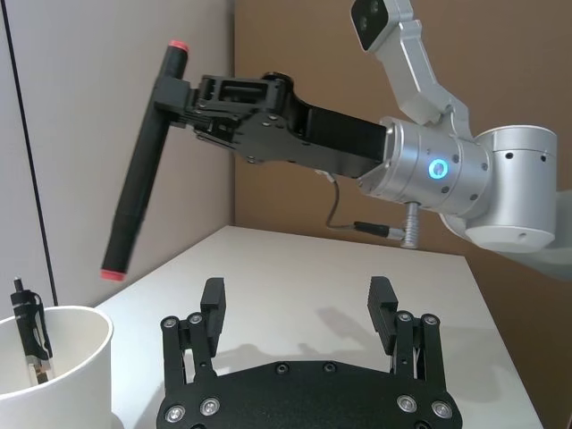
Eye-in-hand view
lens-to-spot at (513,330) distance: 723 millimeters
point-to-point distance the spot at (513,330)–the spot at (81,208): 820 millimeters
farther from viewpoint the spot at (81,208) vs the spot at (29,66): The spot at (81,208)
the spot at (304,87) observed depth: 728 millimeters
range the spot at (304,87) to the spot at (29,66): 493 millimeters
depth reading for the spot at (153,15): 517 millimeters
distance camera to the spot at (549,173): 246 millimeters
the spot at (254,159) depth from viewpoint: 258 millimeters
